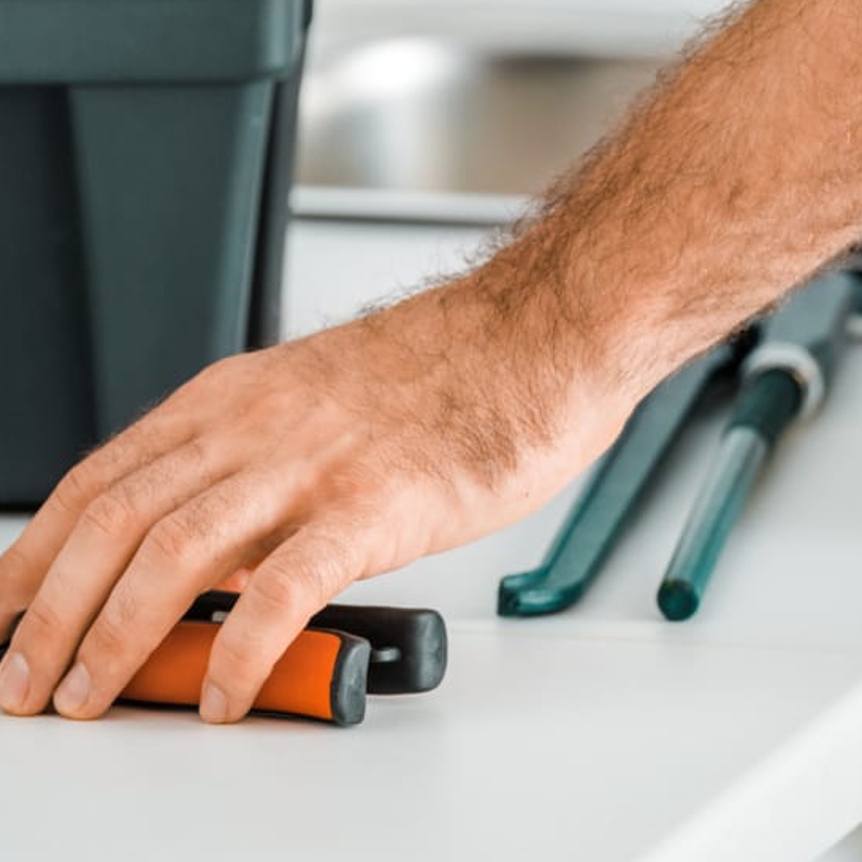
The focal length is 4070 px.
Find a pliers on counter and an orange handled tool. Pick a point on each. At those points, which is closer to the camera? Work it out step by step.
Pliers on counter: pixel (753, 428), depth ≈ 166.8 cm
Orange handled tool: pixel (284, 691), depth ≈ 142.8 cm
Depths: 142.8 < 166.8
Answer: orange handled tool
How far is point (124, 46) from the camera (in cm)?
155.3
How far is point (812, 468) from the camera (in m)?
1.69
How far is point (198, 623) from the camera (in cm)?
145.1
